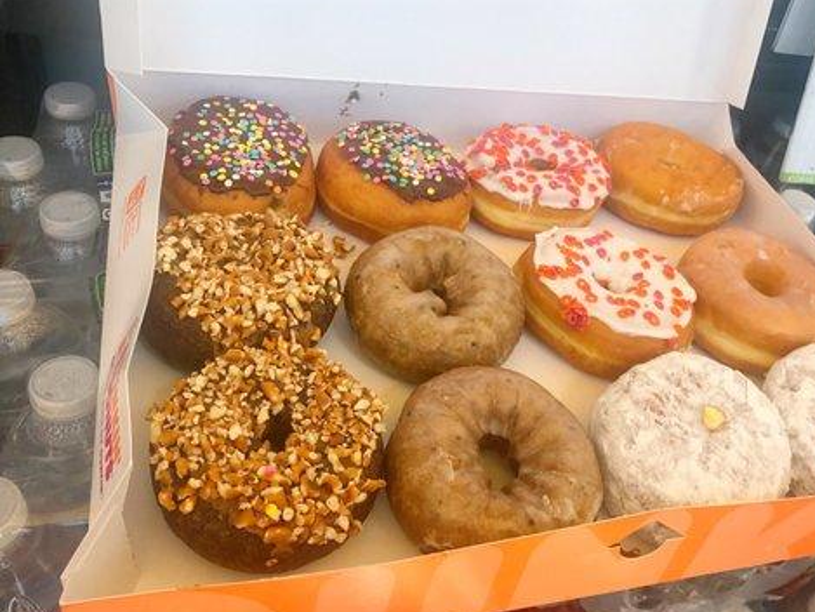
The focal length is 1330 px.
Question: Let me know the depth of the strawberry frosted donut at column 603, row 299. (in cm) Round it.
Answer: 64 centimetres

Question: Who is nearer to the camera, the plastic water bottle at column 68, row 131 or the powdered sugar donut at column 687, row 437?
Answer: the powdered sugar donut

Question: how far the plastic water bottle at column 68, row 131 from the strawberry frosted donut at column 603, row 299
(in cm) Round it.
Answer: 30 centimetres

